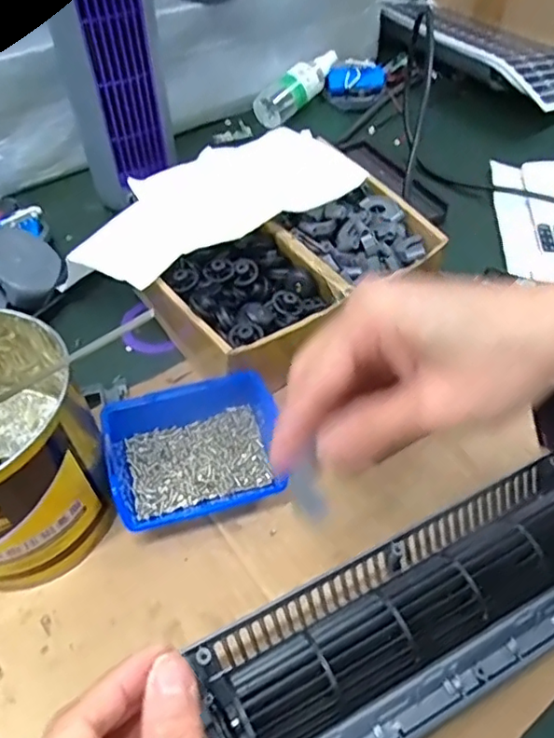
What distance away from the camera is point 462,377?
0.222 metres

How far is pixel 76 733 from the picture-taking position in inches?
7.85

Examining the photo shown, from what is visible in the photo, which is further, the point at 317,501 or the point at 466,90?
the point at 466,90

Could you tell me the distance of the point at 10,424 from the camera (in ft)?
1.251

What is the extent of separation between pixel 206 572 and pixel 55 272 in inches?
11.49

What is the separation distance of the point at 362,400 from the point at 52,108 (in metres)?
0.524

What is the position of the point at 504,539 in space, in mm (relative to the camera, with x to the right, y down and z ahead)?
(125, 93, 322)

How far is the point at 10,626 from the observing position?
34.4cm

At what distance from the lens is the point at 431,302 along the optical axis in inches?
8.76

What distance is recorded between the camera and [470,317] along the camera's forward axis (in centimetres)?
21.8

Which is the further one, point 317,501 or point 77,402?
point 77,402

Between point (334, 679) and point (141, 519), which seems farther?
point (141, 519)

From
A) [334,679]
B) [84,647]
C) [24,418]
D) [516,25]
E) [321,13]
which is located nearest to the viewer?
[334,679]

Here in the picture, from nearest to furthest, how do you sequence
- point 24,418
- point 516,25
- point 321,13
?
point 24,418 < point 321,13 < point 516,25

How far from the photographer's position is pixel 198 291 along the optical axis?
1.378 feet

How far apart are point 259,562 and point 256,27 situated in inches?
22.58

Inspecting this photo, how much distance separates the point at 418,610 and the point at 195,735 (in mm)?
137

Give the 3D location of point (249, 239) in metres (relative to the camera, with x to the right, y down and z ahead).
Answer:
(-0.022, -0.101, 0.459)

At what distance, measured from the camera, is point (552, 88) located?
26.35 inches

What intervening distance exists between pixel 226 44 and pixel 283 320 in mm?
391

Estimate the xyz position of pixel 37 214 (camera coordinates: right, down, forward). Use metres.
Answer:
(-0.213, -0.138, 0.523)

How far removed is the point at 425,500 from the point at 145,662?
232 mm

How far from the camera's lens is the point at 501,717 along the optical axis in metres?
0.321
